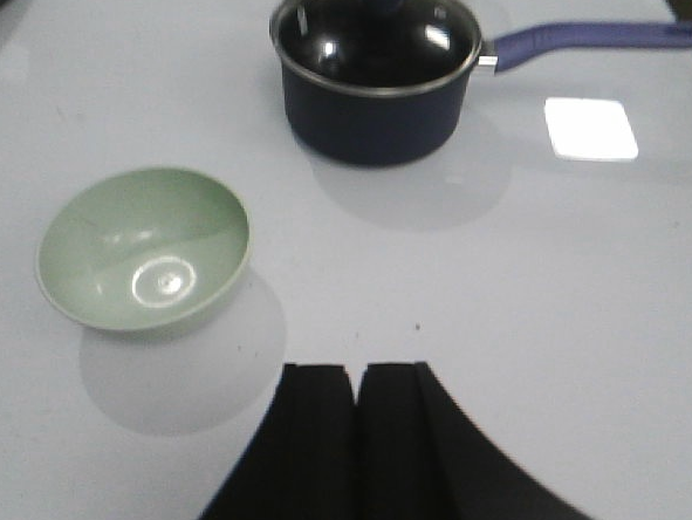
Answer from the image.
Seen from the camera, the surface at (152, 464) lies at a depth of 349 mm.
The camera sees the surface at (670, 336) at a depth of 413 mm.
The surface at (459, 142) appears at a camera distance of 522 mm.
